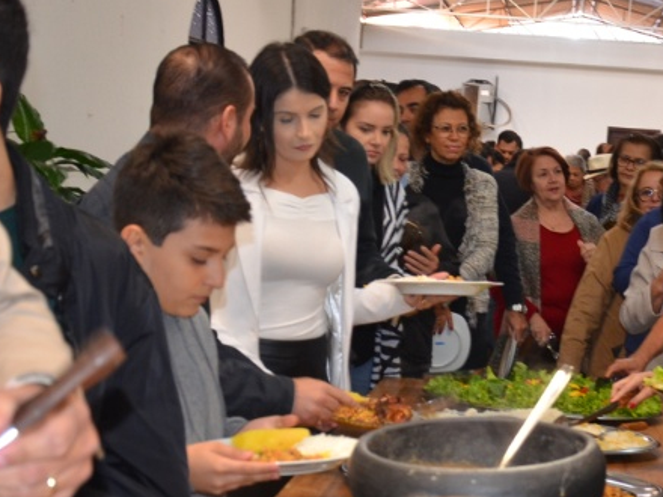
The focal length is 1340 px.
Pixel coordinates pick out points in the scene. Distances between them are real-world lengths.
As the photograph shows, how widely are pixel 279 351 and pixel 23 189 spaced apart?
175 centimetres

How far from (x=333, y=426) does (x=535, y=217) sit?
3.33 m

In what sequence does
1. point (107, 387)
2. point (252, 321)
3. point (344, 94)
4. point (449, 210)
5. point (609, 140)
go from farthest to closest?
point (609, 140)
point (449, 210)
point (344, 94)
point (252, 321)
point (107, 387)

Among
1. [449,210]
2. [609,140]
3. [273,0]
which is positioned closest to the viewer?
[449,210]

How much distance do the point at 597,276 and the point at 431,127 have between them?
2.82ft

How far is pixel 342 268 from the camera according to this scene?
354 centimetres

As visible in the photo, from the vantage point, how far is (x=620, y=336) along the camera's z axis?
16.6ft

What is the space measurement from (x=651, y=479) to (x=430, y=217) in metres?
2.45

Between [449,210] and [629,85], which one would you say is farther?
[629,85]

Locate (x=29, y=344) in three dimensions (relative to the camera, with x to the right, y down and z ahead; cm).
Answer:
(-28, 9, 127)

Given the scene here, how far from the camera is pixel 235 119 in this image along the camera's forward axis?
2.90 m

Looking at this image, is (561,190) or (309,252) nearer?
(309,252)

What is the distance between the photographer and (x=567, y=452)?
156 cm

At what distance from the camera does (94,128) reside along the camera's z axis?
19.1 ft

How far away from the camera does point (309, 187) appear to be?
11.6ft

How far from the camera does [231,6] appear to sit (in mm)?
7970

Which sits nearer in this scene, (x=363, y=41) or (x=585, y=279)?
(x=585, y=279)

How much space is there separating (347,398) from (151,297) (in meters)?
1.12

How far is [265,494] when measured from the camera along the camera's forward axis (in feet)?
9.48

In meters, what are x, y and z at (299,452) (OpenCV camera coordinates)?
(-0.06, 0.37, 2.45)

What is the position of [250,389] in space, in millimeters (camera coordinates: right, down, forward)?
(-166, 293, 2808)

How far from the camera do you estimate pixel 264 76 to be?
3452 millimetres

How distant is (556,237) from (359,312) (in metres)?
2.36
